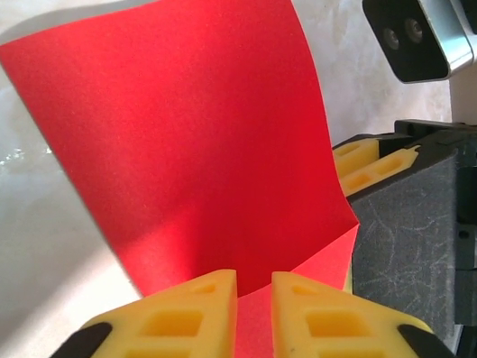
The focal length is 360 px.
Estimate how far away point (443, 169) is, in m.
0.101
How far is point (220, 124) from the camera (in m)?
0.133
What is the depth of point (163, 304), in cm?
7.1
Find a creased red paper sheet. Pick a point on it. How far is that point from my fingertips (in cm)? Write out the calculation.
Where the fingertips would meet: at (255, 287), depth ≈ 9.4 cm
Creased red paper sheet: at (177, 107), depth ≈ 12.6 cm
Ahead = object depth - fingertip depth = 12.6 - 9.4 = 3.2 cm
Right of the fingertips ≈ -2.7 cm
Down from the fingertips ≈ -5.2 cm
Distance = √(ahead² + right² + down²) = √(3.2² + (-2.7)² + (-5.2)²) = 6.7 cm
